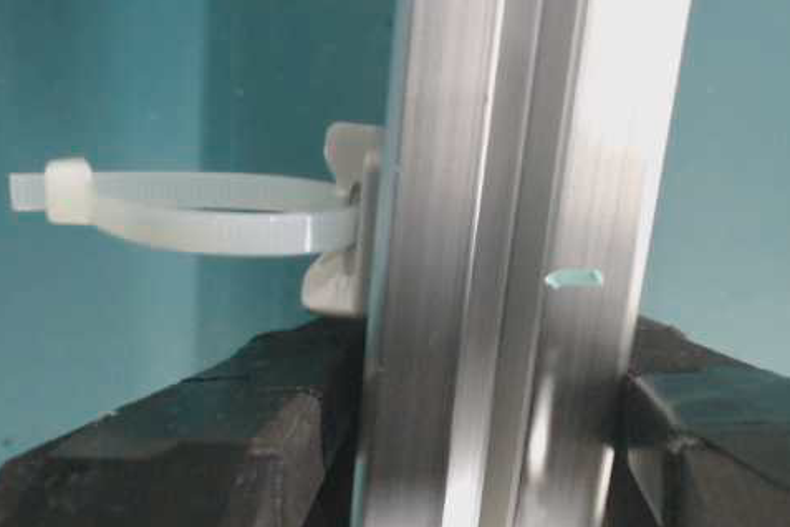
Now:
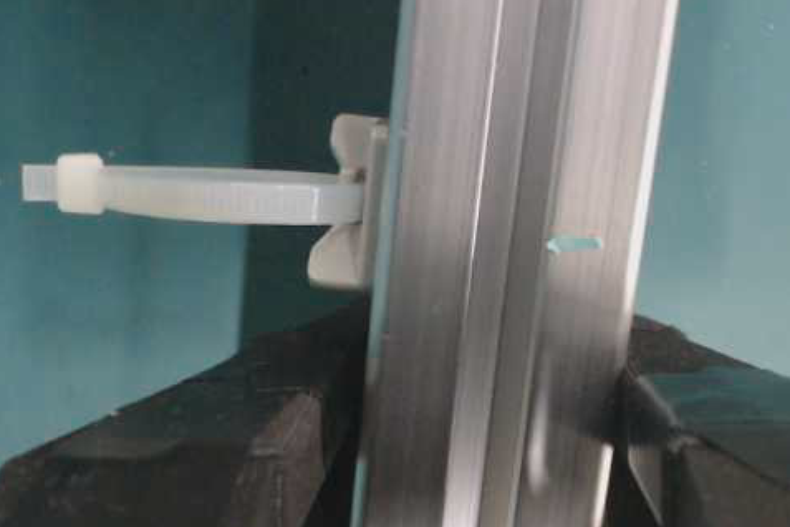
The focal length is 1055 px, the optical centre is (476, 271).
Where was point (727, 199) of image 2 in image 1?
[733, 126]
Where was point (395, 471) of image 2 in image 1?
moved
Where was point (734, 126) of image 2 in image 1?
[737, 67]
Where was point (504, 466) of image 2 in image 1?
moved
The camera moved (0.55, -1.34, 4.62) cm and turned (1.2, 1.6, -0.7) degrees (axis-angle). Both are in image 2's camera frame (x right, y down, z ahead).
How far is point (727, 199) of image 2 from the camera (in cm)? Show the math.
Match in image 1: (733, 126)
Lens distortion: small
Corrected for the turn = (733, 126) rotated by (-1.2, -1.6, 0.7) degrees = (703, 152)
Shift in y = 152 - 199 = -47 px
Pixels from centre = 152 - 271 = -119 px
Depth = (focal length * move down - pixels from centre * move ahead) / shift = (1055 * (-1.34) - (-119) * 4.62) / (-47) = (-1413.7 - (-549.78)) / (-47) = -863.92 / (-47) = 18.4 cm
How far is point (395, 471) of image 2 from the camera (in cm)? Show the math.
Match in image 1: it moved, so can't triangulate
Depth by eye ~ 11.6 cm
